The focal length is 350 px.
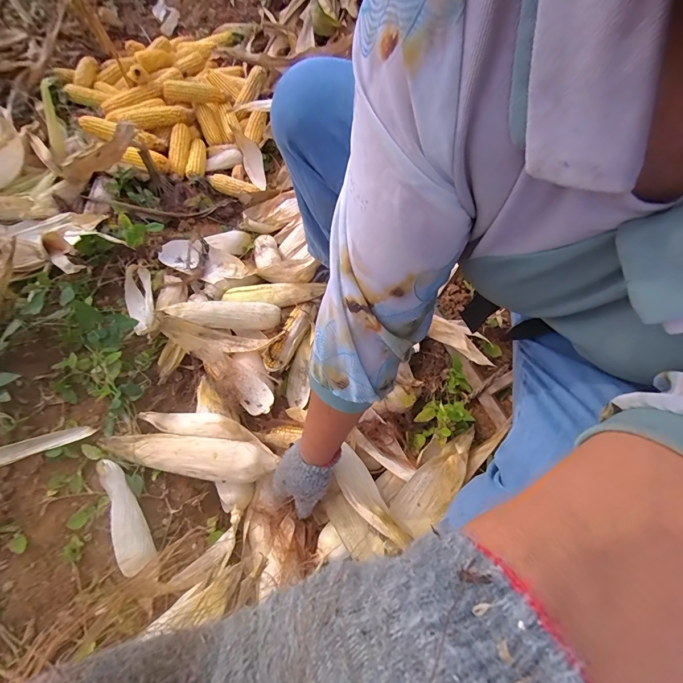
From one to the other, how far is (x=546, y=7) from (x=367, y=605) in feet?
0.681

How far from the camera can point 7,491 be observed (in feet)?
1.832

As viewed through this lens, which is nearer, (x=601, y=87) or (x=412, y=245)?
(x=601, y=87)

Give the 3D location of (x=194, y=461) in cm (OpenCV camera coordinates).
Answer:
(-22.2, 18.2, 53.5)

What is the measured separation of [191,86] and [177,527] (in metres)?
1.293

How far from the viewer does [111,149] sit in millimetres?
814

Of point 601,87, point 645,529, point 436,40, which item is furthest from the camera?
point 436,40

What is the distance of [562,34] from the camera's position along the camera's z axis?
13.0cm

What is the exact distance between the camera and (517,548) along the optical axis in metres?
0.106

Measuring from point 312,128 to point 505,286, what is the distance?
302mm

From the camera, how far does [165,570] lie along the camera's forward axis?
1.686 ft

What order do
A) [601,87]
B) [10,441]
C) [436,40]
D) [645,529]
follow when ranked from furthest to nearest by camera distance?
1. [10,441]
2. [436,40]
3. [601,87]
4. [645,529]

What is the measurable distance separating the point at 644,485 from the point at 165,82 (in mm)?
1478

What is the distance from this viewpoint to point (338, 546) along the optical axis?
52.1 centimetres

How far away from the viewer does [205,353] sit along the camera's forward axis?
0.683 meters

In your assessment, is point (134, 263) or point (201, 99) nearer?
point (134, 263)

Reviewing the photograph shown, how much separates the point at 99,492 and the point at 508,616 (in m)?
0.655

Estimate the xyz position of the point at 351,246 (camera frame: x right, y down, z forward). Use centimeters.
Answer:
(0.8, -7.6, 28.1)

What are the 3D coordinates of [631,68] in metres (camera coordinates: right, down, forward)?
(0.102, -0.096, 0.125)

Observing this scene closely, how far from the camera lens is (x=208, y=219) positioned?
982 mm

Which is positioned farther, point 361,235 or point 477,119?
point 361,235

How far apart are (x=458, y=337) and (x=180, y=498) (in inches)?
21.18

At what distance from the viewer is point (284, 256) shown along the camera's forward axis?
0.905 metres
